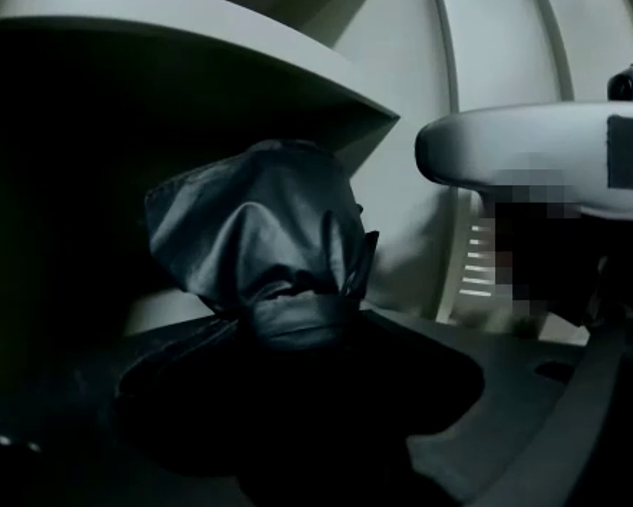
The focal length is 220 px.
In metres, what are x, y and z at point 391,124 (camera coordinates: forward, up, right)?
(0.173, 0.116, 0.072)

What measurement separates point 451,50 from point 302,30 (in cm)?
22.0

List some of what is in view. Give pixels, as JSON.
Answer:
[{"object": "umbrella", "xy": [261, 230]}]

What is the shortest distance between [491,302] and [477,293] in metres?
0.015

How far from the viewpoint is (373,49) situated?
15.5 centimetres

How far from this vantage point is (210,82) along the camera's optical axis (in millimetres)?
95

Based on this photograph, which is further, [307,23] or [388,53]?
[307,23]

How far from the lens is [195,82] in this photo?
0.301 feet

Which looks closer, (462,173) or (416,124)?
(462,173)

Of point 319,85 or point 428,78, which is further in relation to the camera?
point 428,78

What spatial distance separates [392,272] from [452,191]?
0.095 m

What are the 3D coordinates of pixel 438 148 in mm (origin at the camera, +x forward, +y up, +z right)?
(62, 33, 42)

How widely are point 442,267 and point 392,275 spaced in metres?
0.051

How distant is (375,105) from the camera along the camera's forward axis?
13.8 centimetres

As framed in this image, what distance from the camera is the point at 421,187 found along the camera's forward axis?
171mm

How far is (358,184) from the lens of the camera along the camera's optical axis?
0.710ft

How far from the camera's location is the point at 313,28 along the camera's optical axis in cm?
18.9

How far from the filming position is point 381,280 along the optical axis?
0.224 metres
